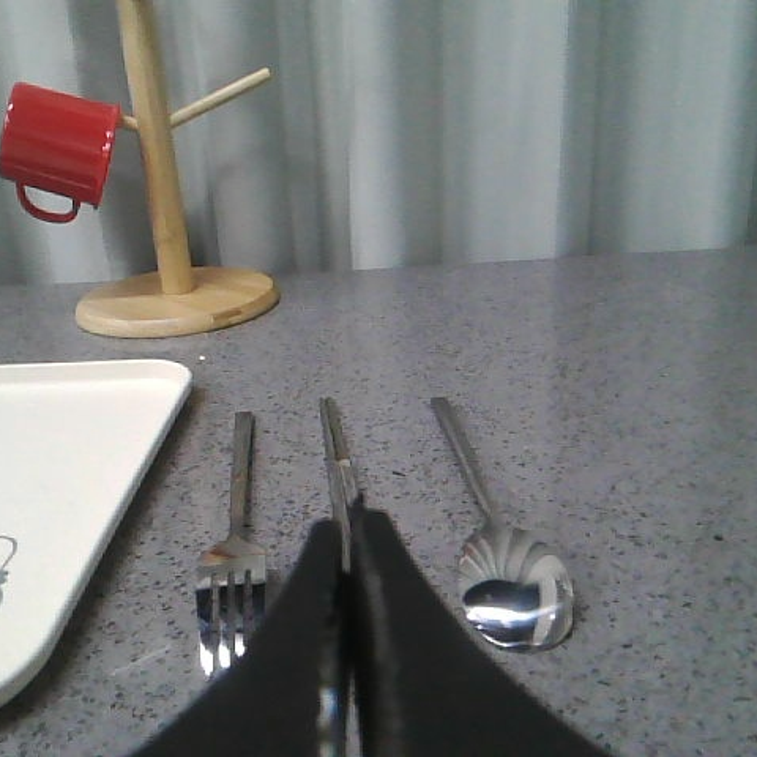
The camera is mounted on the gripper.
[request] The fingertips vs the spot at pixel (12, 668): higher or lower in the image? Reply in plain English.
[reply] The fingertips are higher in the image.
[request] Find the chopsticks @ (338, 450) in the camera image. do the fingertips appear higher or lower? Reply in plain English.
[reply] The fingertips are lower in the camera image.
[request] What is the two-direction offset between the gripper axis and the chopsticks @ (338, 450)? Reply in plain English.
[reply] Aligning the claw with the chopsticks @ (338, 450) in the end effector's frame takes 0.4 centimeters left and 9.5 centimeters down.
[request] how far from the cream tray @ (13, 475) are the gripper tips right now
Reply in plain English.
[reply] The separation between the fingertips and the cream tray @ (13, 475) measures 28.3 centimeters.
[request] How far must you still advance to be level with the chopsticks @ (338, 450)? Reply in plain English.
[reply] Moving straight along its axis, the tool tip reaches the level of the chopsticks @ (338, 450) after 22.6 centimeters.
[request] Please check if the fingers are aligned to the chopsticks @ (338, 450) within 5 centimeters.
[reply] no
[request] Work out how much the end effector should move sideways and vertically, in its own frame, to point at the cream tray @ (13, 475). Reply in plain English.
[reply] In gripper coordinates, pointing the fingers straight at the cream tray @ (13, 475) calls for a shift of 15.2 centimeters left and 10.3 centimeters down.
